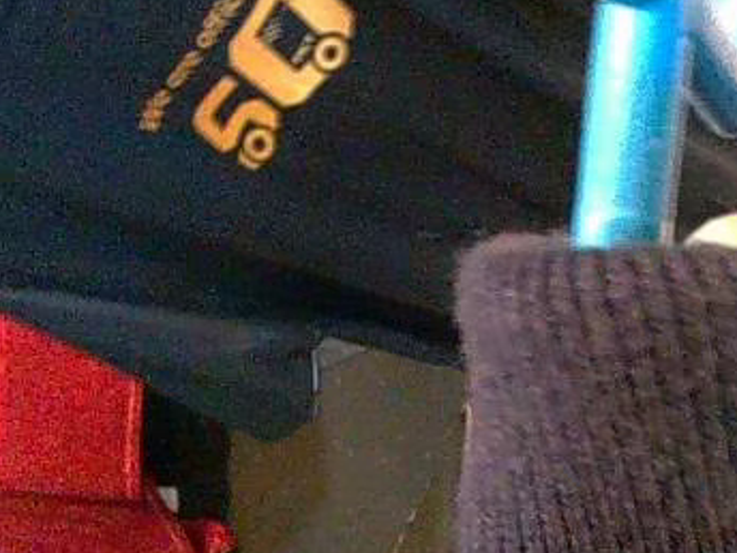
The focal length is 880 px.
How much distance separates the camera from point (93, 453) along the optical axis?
1388 millimetres

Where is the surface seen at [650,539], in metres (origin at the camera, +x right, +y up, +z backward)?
(0.017, -0.016, -0.051)

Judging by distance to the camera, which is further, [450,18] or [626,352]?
[450,18]

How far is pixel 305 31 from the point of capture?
474 mm

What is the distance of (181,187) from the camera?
514 millimetres

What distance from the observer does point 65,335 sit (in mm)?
584

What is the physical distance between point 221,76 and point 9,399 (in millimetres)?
1028

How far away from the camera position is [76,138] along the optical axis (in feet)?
1.606

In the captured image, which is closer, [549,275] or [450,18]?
[549,275]

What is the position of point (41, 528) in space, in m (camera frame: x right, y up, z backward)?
(-0.484, -0.376, -1.369)

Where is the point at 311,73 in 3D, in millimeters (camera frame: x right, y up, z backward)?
(-31, 112, -490)

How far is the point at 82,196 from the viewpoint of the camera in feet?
1.672

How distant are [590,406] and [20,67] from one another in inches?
18.26

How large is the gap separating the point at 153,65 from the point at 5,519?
1.066 metres

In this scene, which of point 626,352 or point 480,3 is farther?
point 480,3

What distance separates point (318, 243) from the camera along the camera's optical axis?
548 mm

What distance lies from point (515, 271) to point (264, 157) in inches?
18.38

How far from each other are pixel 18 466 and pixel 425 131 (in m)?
1.033

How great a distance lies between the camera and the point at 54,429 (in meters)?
1.373

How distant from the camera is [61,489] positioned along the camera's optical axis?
1.343 m

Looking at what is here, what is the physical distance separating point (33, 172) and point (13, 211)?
1.10 inches
